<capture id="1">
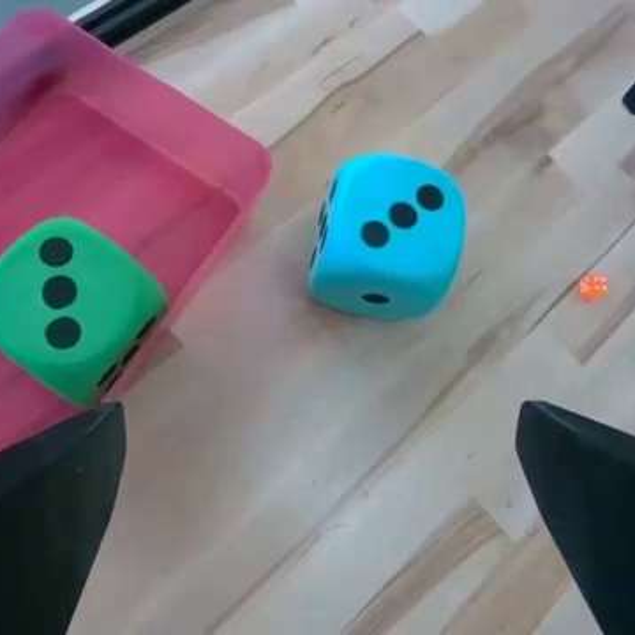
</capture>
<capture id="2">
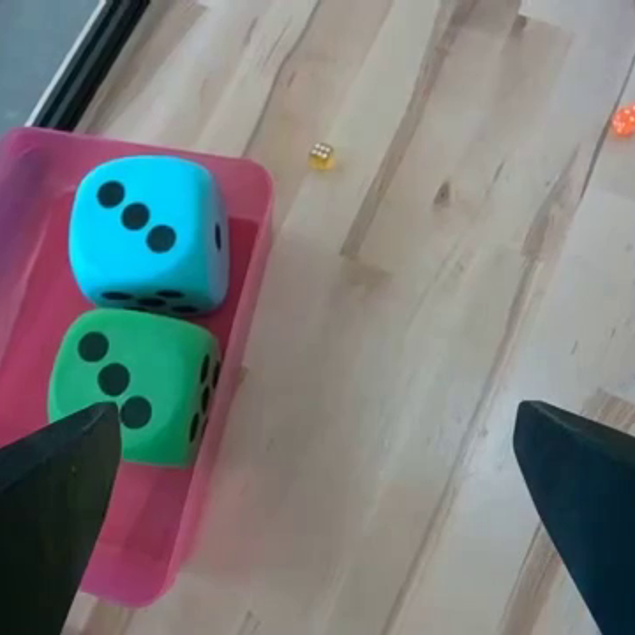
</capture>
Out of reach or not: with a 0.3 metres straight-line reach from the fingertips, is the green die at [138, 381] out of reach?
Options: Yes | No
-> No
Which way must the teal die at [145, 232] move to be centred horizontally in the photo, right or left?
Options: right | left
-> right
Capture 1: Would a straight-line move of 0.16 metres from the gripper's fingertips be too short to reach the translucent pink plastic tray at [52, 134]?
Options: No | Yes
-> Yes
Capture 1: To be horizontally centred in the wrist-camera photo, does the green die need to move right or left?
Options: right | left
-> right
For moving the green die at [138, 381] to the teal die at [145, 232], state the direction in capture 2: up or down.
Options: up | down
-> up
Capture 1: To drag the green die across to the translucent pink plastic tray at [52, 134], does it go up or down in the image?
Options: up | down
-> up
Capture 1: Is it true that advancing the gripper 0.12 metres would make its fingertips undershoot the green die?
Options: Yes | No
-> Yes
